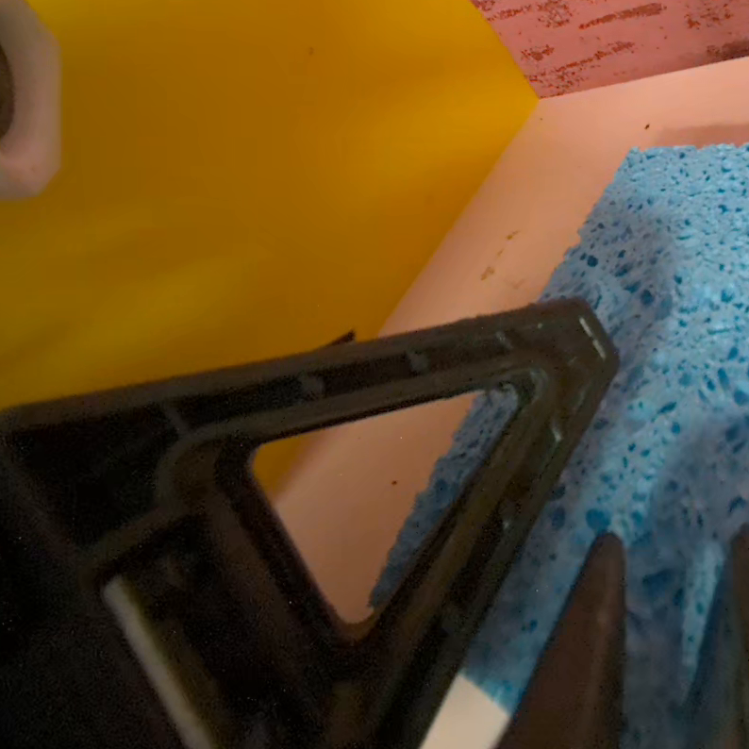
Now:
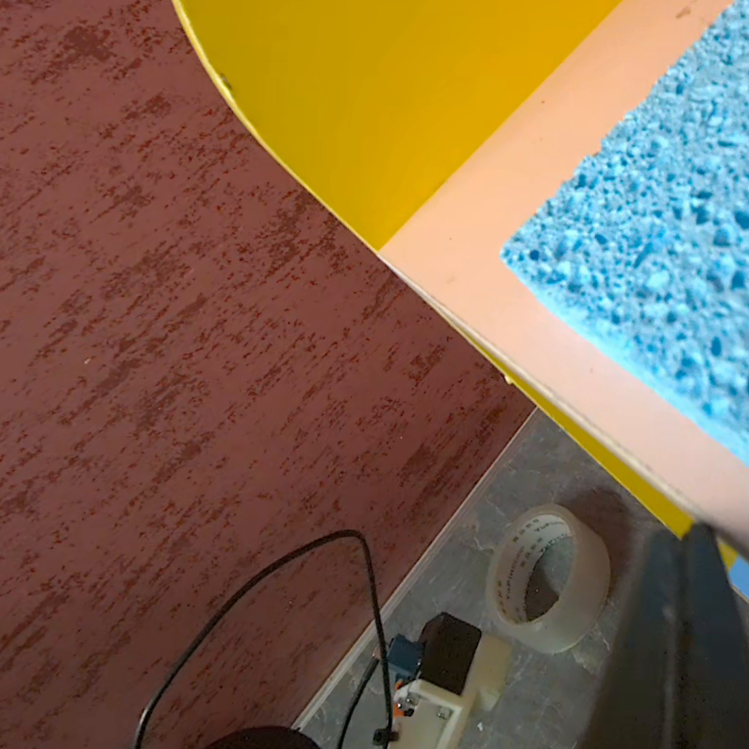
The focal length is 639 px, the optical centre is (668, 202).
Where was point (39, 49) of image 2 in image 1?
out of view
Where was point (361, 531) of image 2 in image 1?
out of view
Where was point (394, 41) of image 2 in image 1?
hidden
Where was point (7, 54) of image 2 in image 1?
out of view
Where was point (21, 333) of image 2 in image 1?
out of view
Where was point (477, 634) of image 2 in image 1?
out of view
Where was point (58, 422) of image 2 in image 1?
out of view
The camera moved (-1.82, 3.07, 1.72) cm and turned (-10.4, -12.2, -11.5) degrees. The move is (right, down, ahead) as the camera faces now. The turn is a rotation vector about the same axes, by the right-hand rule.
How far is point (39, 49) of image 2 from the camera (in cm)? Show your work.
Match in image 1: out of view, so can't triangulate
Depth ~ 41.8 cm
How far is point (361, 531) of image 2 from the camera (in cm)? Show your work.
Match in image 1: out of view, so can't triangulate
Depth ~ 63.7 cm
